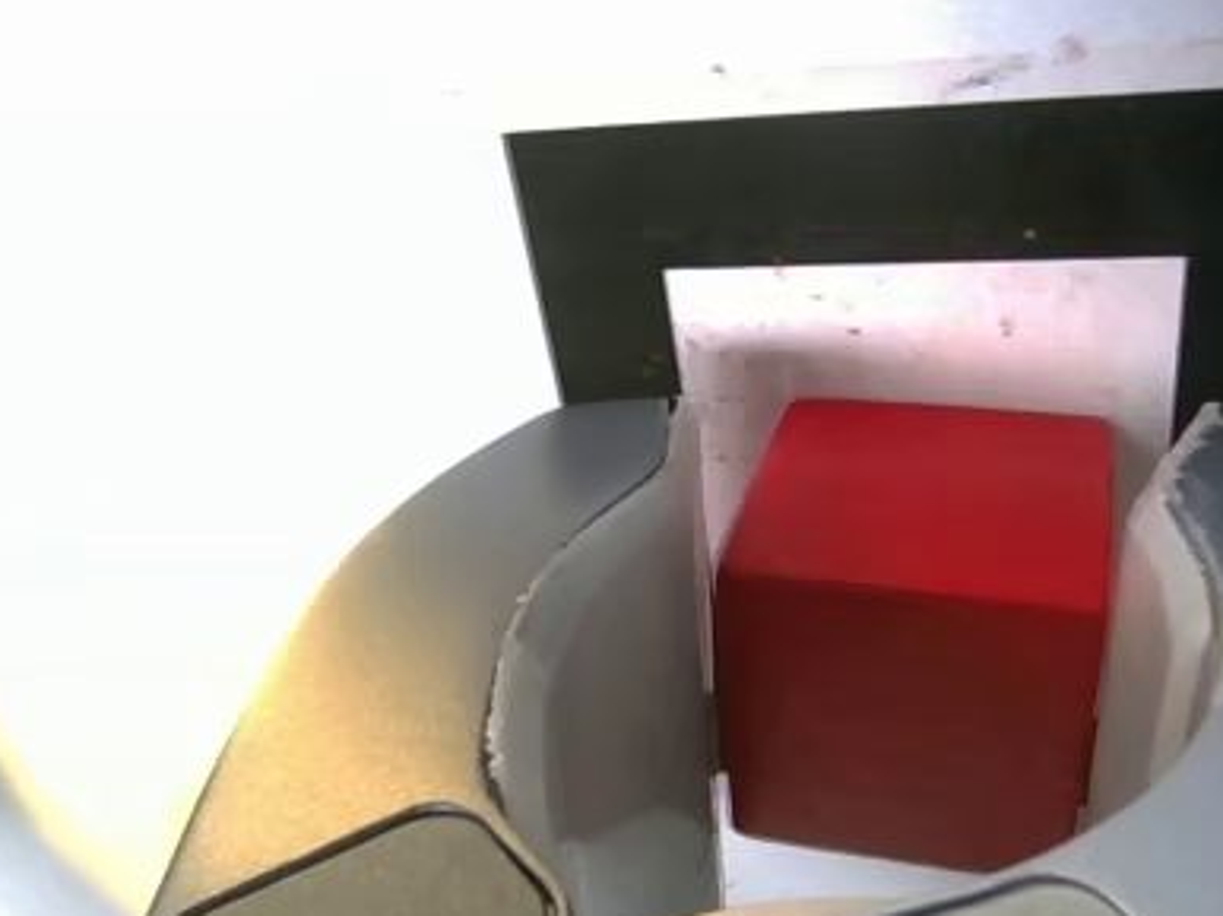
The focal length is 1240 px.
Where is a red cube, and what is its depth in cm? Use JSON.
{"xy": [917, 562], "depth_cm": 12.5}
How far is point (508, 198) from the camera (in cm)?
15.6
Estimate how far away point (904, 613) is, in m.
0.123
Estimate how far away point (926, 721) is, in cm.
12.8
